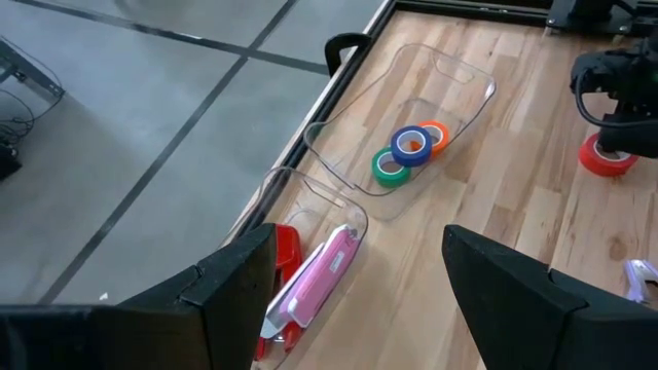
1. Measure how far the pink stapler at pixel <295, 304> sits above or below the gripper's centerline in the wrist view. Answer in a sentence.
In the tool frame, the up-or-down offset from the tool line to the pink stapler at pixel <295, 304> is 18.3 cm down.
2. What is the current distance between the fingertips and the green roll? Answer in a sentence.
The Euclidean distance from the gripper fingertips to the green roll is 41.0 cm.
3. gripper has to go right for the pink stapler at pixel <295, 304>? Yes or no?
No.
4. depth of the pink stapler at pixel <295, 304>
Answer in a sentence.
The camera sees the pink stapler at pixel <295, 304> at a depth of 35.4 cm.
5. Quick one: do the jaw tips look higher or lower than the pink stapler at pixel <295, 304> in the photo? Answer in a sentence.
In the photo, the jaw tips appear higher than the pink stapler at pixel <295, 304>.
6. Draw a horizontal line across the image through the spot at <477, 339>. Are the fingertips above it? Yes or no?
Yes.
